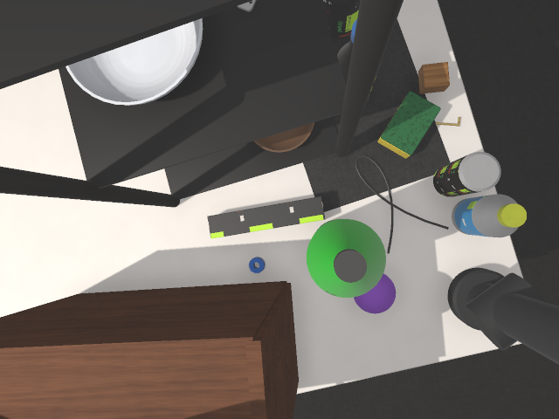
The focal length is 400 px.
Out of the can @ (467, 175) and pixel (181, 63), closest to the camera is pixel (181, 63).
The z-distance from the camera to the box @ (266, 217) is 65 centimetres.
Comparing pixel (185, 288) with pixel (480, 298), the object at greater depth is pixel (185, 288).
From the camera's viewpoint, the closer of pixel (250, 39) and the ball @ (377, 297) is pixel (250, 39).
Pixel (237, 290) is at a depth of 63 centimetres.
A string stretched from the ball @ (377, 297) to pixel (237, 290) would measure 22 centimetres.
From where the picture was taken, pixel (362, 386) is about 147 centimetres away.
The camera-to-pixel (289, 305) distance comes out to 63 centimetres.
